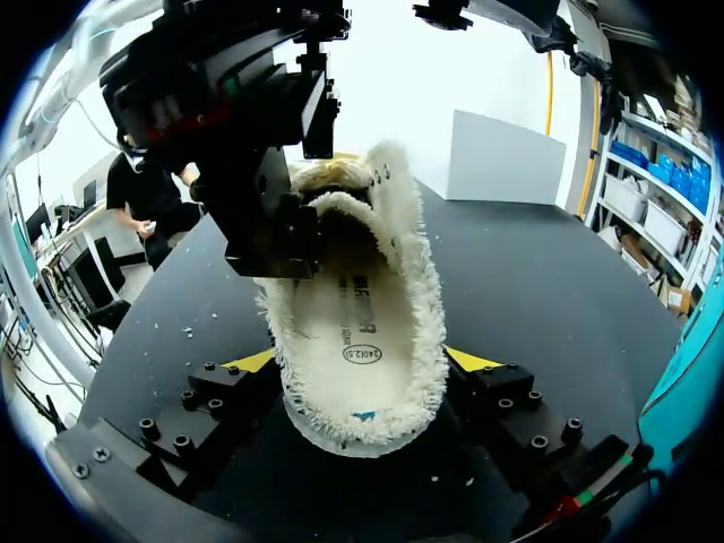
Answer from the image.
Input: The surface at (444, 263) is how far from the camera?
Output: 203 mm.
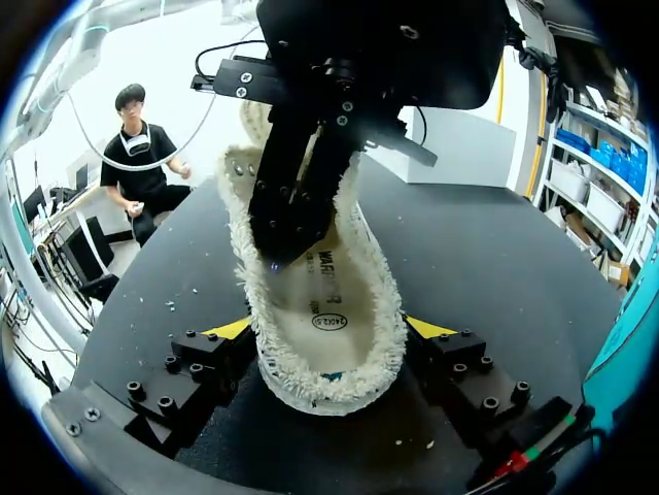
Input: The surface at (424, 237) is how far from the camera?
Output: 208 mm.
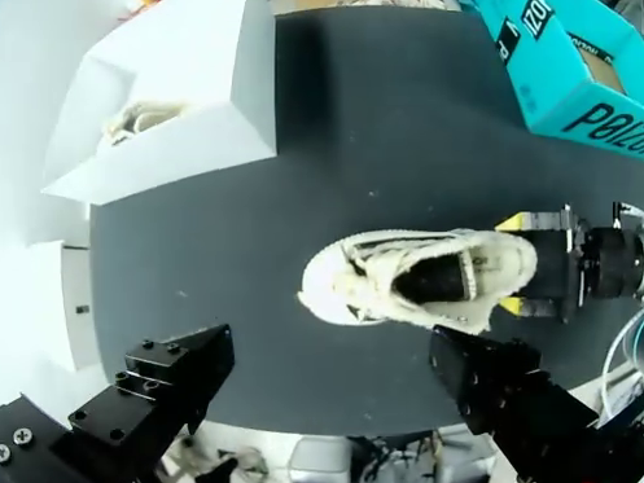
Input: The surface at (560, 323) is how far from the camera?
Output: 266 mm.
